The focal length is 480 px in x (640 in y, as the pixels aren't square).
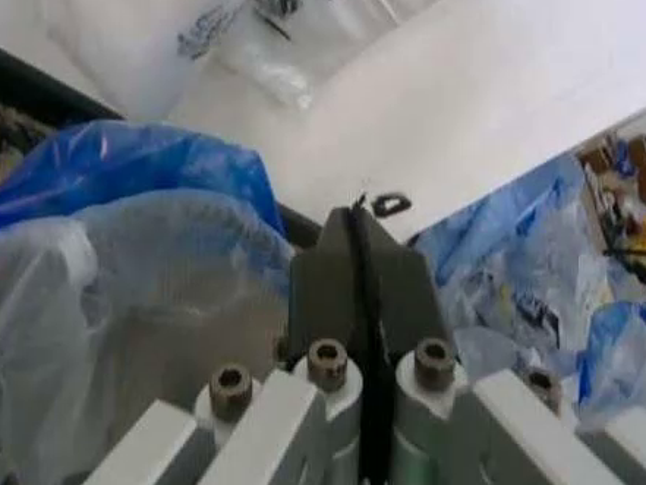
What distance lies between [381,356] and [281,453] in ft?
0.11

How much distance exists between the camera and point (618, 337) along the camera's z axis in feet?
2.82

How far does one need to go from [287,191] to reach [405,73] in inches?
8.31

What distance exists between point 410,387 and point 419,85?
1.521 feet

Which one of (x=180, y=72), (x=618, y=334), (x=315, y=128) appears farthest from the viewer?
(x=618, y=334)

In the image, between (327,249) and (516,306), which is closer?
(327,249)

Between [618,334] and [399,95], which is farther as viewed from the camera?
[618,334]

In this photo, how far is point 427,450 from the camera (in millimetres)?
90

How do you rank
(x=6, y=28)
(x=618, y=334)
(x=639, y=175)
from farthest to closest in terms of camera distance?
(x=639, y=175)
(x=618, y=334)
(x=6, y=28)

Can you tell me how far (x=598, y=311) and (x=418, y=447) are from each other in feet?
3.00

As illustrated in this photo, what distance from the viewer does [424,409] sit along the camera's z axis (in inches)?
3.45

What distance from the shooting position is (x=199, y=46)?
0.28m

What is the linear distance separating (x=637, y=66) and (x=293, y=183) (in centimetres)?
42.1

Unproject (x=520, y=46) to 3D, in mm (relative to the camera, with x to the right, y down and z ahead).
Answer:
(206, -154, 495)

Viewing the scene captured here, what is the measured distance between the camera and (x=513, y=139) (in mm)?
625

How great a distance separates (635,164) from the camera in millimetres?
3168

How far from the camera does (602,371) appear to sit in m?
0.85

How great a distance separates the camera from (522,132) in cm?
61.7

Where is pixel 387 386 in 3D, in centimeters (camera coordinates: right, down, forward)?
(1.3, 2.2, 9.6)

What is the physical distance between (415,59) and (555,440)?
1.490 feet

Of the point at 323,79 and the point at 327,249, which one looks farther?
the point at 323,79

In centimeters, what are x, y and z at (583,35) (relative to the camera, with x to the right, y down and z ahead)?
(27.2, -16.2, 49.6)

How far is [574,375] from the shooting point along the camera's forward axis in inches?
33.70
